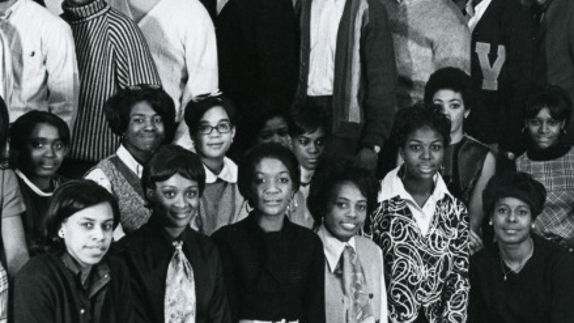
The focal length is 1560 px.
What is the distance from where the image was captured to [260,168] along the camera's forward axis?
5.04m

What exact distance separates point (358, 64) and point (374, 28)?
0.52 feet

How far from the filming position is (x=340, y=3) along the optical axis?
20.4 feet

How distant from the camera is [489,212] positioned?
5545 mm

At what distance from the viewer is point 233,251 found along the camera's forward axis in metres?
5.06

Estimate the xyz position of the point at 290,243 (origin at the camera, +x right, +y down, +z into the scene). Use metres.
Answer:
(0.01, 0.27, 5.09)

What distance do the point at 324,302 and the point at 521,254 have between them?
80 centimetres

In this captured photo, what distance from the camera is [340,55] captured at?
6.16 meters

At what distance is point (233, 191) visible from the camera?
5410 mm

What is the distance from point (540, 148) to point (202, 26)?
1364 millimetres

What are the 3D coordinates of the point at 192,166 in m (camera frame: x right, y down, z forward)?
(-0.29, 0.02, 4.82)

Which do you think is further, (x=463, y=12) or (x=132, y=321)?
(x=463, y=12)

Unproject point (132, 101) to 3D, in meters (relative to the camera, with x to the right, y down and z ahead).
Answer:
(-0.51, -0.20, 5.25)

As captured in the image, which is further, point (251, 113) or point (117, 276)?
point (251, 113)

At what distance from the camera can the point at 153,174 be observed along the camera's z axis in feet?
15.8

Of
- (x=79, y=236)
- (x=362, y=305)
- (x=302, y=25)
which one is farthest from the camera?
(x=302, y=25)

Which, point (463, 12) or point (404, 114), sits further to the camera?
point (463, 12)

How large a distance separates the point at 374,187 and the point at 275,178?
52cm

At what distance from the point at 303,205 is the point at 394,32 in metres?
1.04

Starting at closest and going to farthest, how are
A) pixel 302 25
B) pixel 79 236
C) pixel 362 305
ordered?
pixel 79 236, pixel 362 305, pixel 302 25

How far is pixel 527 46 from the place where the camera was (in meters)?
6.25

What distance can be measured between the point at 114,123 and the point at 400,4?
1.57m

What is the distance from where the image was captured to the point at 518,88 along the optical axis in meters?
6.21
